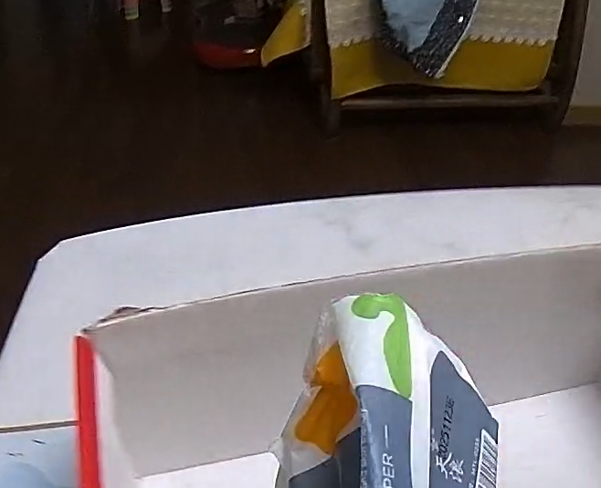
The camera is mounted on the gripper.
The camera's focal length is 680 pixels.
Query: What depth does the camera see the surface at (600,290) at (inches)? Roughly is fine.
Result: 13 in
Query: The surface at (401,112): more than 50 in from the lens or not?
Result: yes
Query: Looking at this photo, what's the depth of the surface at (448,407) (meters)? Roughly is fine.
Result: 0.16 m
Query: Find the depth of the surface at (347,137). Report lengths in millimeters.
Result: 2038 mm
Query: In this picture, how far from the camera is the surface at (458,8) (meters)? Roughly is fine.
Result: 1.70 m
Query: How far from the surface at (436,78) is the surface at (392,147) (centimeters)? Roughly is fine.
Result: 24 cm
